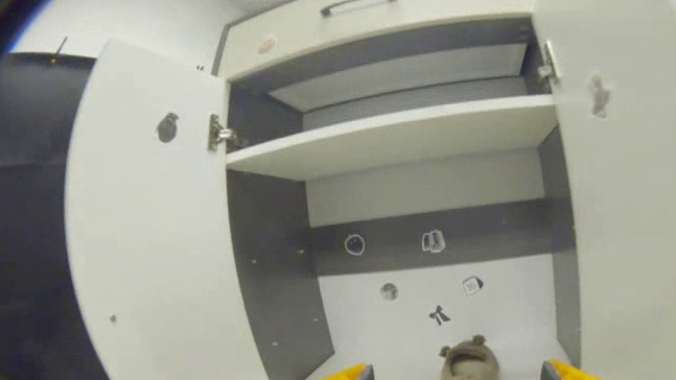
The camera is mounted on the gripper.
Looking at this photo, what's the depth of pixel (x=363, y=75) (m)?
around 0.582 meters

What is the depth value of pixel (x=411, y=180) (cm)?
around 65.8 centimeters

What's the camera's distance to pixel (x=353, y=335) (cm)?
around 65.9 centimeters

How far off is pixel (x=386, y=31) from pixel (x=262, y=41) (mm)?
around 213 millimeters

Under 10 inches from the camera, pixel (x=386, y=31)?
no

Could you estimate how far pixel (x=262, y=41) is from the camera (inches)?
around 20.0 inches

